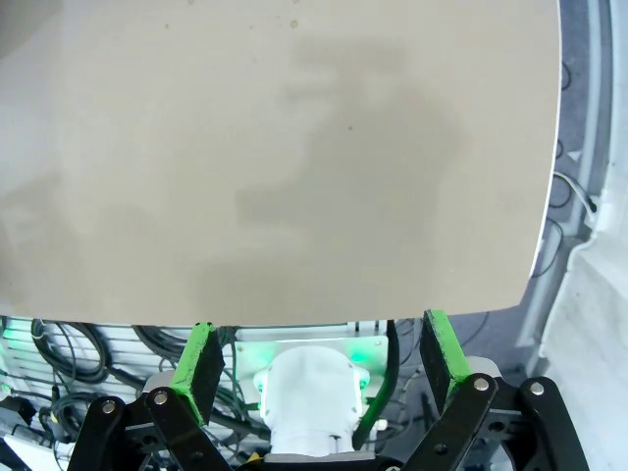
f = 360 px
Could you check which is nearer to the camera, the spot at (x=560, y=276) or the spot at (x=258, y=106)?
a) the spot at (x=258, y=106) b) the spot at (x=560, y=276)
a
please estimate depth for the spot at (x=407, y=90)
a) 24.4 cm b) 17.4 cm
a
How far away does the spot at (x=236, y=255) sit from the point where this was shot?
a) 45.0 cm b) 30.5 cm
b
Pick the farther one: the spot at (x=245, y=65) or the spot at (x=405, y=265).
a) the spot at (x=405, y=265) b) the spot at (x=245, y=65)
a
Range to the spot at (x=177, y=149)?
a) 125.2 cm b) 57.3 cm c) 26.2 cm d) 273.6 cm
c
